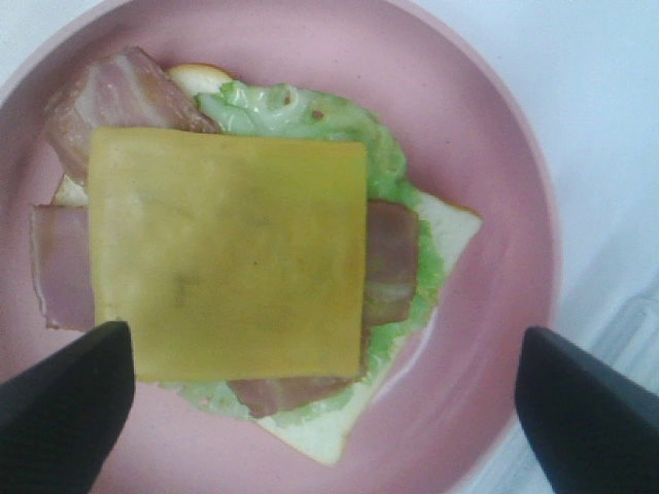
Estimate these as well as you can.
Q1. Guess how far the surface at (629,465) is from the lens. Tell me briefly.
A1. About 8.3 cm from the camera.

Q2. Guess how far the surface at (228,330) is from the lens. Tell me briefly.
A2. About 16.0 cm from the camera.

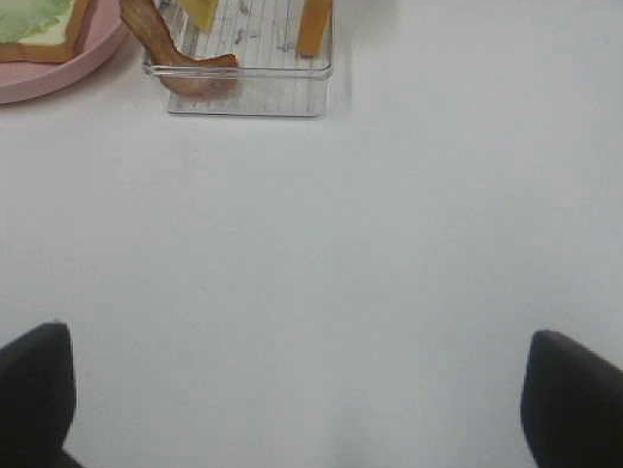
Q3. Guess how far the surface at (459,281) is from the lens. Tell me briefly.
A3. About 36.9 cm from the camera.

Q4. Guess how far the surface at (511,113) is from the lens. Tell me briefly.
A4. About 44.5 cm from the camera.

